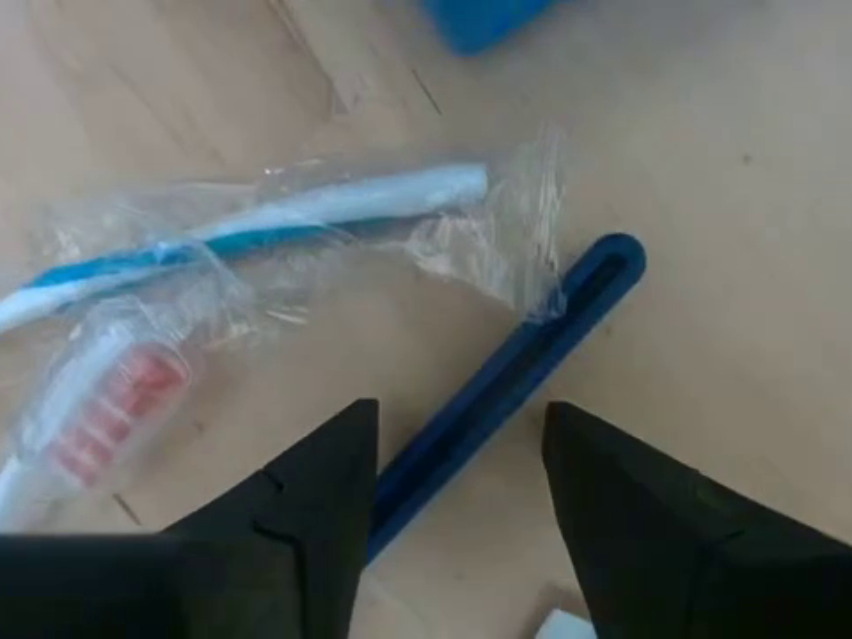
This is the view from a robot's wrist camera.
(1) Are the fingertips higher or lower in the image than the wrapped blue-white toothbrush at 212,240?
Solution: The fingertips are lower in the image.
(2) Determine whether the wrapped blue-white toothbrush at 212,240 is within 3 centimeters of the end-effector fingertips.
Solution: No.
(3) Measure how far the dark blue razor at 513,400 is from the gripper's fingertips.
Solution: Something like 0.9 centimeters.
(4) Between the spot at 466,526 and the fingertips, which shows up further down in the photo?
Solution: The spot at 466,526 is further down in the photo.
